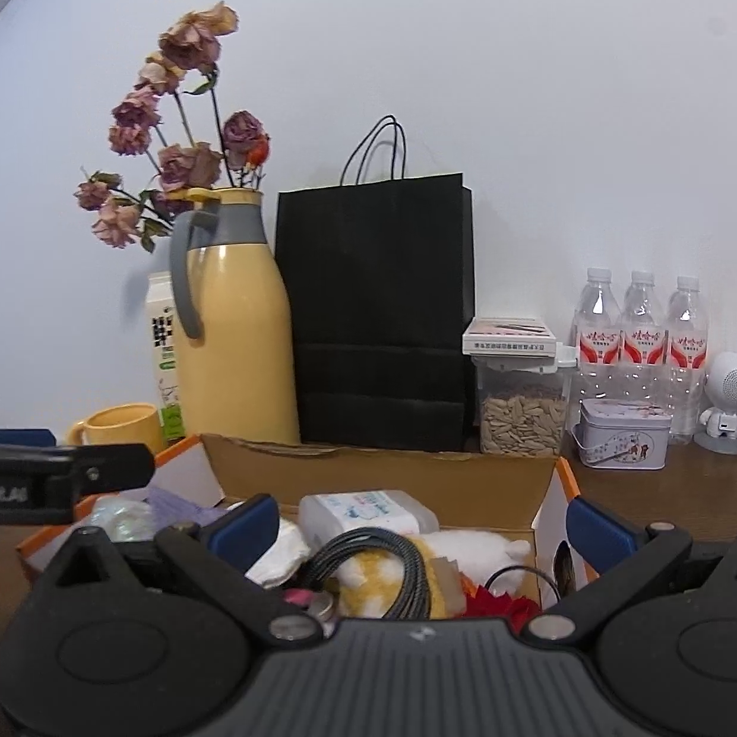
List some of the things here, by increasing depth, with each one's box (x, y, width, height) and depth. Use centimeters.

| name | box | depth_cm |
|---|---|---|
| coiled black cable | [299, 527, 132, 94] | 18.5 |
| yellow white plush toy | [336, 530, 195, 89] | 21.9 |
| clear plastic container | [298, 490, 141, 59] | 27.4 |
| dried pink rose | [112, 87, 48, 42] | 36.1 |
| dried pink rose | [135, 52, 50, 42] | 38.0 |
| yellow mug | [65, 403, 101, 52] | 39.7 |
| yellow thermos jug | [170, 188, 130, 256] | 41.0 |
| dried pink rose | [158, 142, 64, 50] | 41.1 |
| dried pink rose | [223, 110, 41, 59] | 41.6 |
| dried pink rose | [92, 196, 48, 52] | 43.7 |
| dried pink rose | [108, 124, 43, 31] | 44.6 |
| white tin box | [573, 398, 99, 71] | 45.8 |
| clear plastic container | [473, 343, 104, 113] | 48.1 |
| dried pink rose | [74, 181, 36, 30] | 48.8 |
| plastic water bottle | [666, 276, 43, 168] | 49.4 |
| black paper bag | [276, 174, 199, 277] | 50.5 |
| plastic water bottle | [621, 271, 45, 94] | 50.6 |
| plastic water bottle | [570, 268, 50, 96] | 51.8 |

